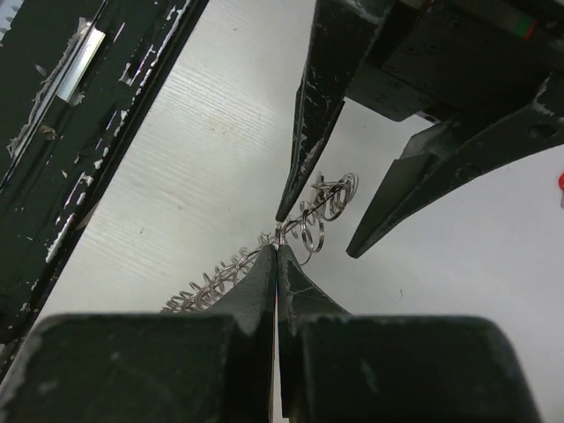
The distance between the camera and the surface at (25, 248) comes out to 29 centimeters.
Seen from the camera, the surface at (462, 310) lies at a depth of 38 centimeters.
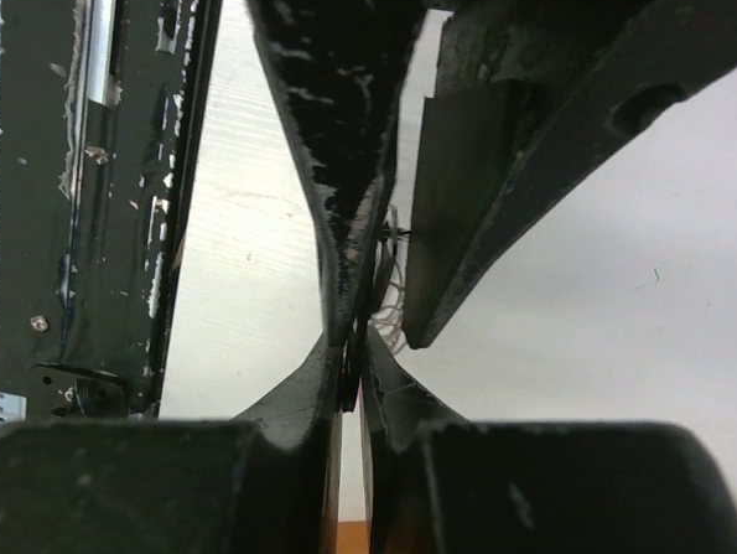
The distance between the camera and the surface at (540, 301) comes out to 32 centimeters.
Seen from the camera, the surface at (206, 181) lies at a depth of 31 centimeters.
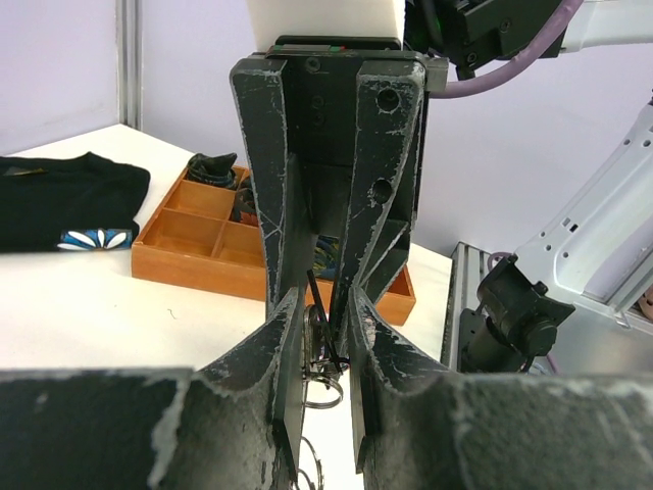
The distance between the camera and the surface at (323, 249) comes out to 53 centimeters.
Seen from the camera, the surface at (567, 350) lies at a depth of 58 centimeters.
